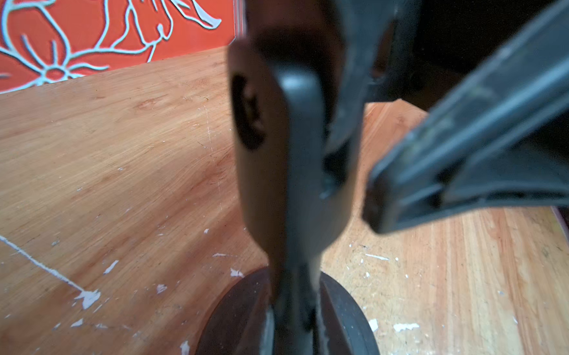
I'm trying to tell which is farther from the camera, the spot at pixel (211, 330) or the spot at pixel (432, 301).
Answer:
the spot at pixel (432, 301)
the depth at the spot at pixel (450, 263)?
Answer:
19.8 cm
Can you tell if the spot at pixel (547, 297) is closer to the camera than the spot at pixel (47, 297)? Write 1 for yes and 0 for no.
Answer:
0
What distance separates the spot at pixel (448, 310) from the camera?
Answer:
17.0 cm
Let me know the depth of the spot at pixel (525, 311).
Answer:
17.3 cm
In the actual world, the spot at pixel (525, 311) is how far from the spot at pixel (211, 330)?
Answer:
24.4 cm
How far does the spot at pixel (448, 310) sit from the spot at pixel (450, 263)?
Answer:
4.5 cm
